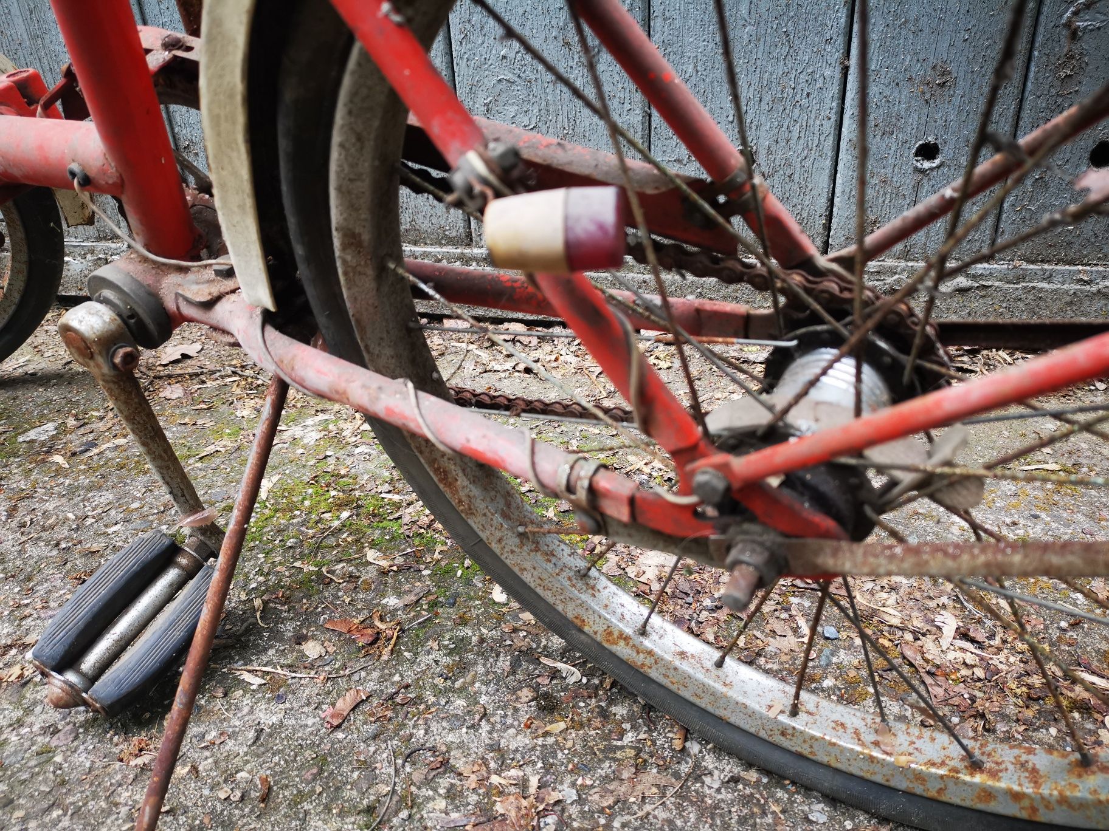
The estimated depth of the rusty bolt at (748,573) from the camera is 38.2 cm.
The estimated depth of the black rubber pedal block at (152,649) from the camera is 53.6 cm.
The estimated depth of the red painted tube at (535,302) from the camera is 48.6 cm.
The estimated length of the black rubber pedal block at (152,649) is 9.2 cm.
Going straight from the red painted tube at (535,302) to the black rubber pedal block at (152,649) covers 26.3 cm.
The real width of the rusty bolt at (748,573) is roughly 1.7 cm.
